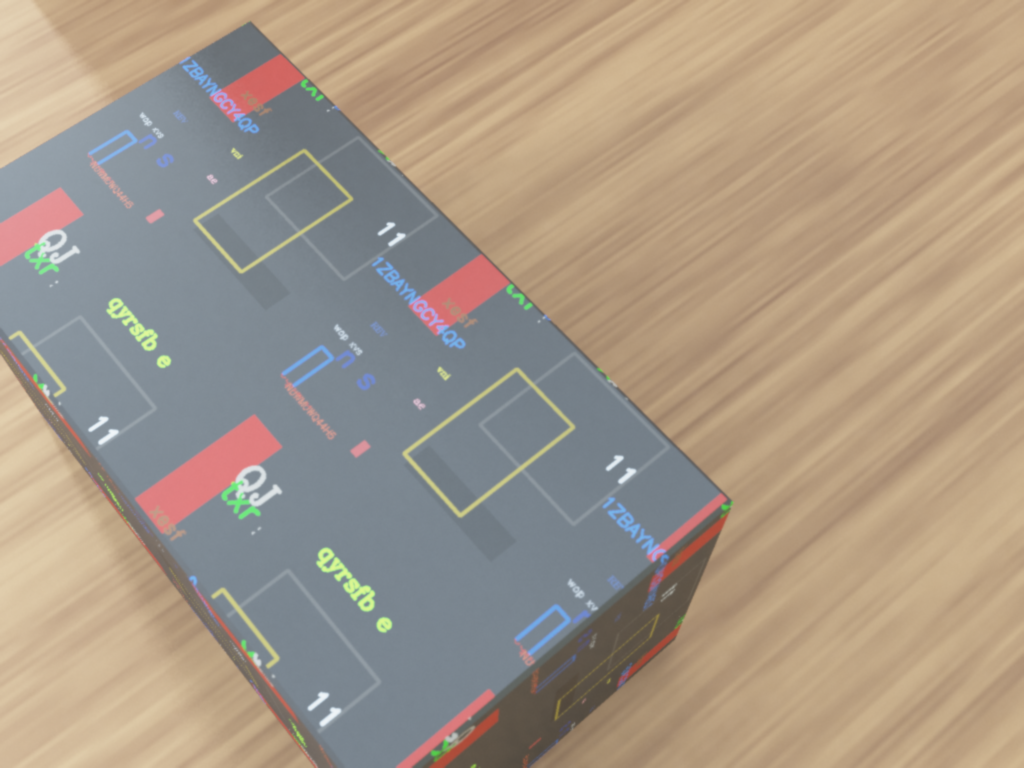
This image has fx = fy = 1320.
what is distance of the surface at (x=355, y=694) to the camera

Roughly 0.181 meters from the viewpoint.

Which one is more in the foreground, the surface at (x=475, y=722) or the surface at (x=323, y=115)?

The surface at (x=475, y=722), I think.

How far is the surface at (x=355, y=694) away from the surface at (x=493, y=622)?

Just about 0.021 meters.

I'd like the distance from the camera to the surface at (x=197, y=283).

0.211 meters from the camera.

